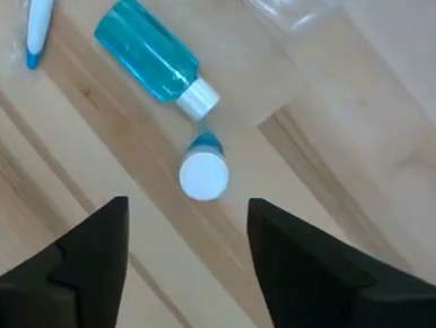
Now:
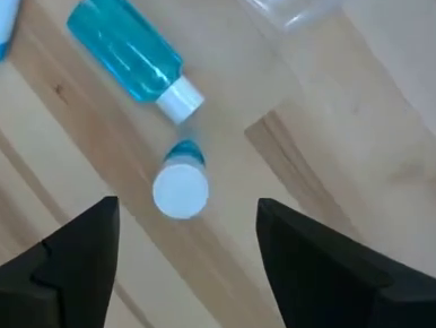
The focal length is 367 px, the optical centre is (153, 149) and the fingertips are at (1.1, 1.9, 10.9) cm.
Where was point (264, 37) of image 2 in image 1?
[273, 39]
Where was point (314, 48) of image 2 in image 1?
[319, 47]
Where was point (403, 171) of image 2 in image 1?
[409, 158]
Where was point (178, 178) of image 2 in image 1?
[201, 164]
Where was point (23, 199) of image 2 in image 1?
[56, 194]
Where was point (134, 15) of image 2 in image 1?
[155, 24]
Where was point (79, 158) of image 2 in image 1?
[106, 154]
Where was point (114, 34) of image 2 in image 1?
[137, 41]
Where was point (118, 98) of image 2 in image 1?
[141, 99]
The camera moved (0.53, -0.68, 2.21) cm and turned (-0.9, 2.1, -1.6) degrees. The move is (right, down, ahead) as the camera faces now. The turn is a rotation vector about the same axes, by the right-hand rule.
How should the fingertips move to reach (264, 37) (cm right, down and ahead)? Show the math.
In image 1: (273, 39)
Lens distortion: small
Without the rotation = (273, 39) rotated by (0.9, -2.1, 1.6) degrees = (262, 37)
Disparity in x = 262 - 264 = -2 px, too small to triangulate
Depth ~ 21.6 cm
Right of the camera = (x - centre x) * depth / focal length = (264 - 153) * 21.6 / 367 = 6.5 cm
Down from the camera = (y - centre y) * depth / focal length = (37 - 149) * 21.6 / 367 = -6.6 cm
From the fingertips = (right, down, depth) - fingertips = (6.5, -6.6, 21.6) - (1.1, 1.9, 10.9) = (5.4, -8.5, 10.7) cm
Between the fingers? no
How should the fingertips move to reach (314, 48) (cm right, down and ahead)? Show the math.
In image 1: (319, 47)
Lens distortion: small
Without the rotation = (319, 47) rotated by (0.9, -2.1, 1.6) degrees = (307, 47)
Disparity in x = 307 - 314 = -7 px, too small to triangulate
Depth ~ 21.4 cm
Right of the camera = (x - centre x) * depth / focal length = (314 - 153) * 21.4 / 367 = 9.4 cm
Down from the camera = (y - centre y) * depth / focal length = (48 - 149) * 21.4 / 367 = -5.9 cm
From the fingertips = (right, down, depth) - fingertips = (9.4, -5.9, 21.4) - (1.1, 1.9, 10.9) = (8.3, -7.8, 10.5) cm
Between the fingers? no
